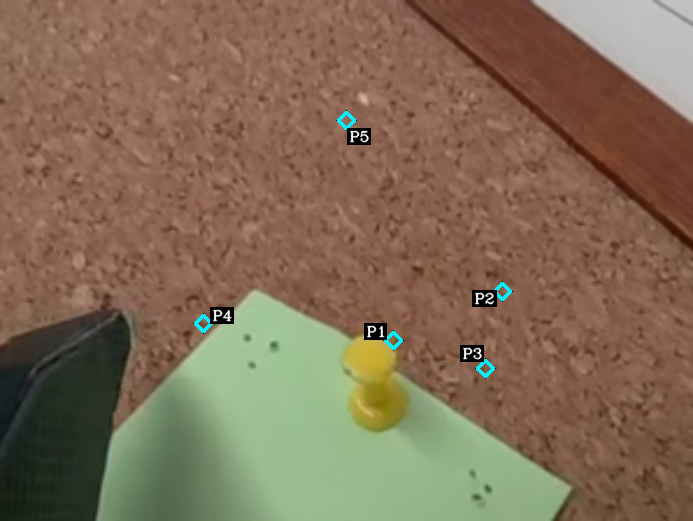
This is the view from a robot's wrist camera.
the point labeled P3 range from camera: 112 millimetres
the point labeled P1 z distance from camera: 115 millimetres
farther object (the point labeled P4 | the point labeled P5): the point labeled P5
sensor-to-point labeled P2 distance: 119 millimetres
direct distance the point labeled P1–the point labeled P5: 43 millimetres
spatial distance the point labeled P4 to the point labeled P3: 39 millimetres
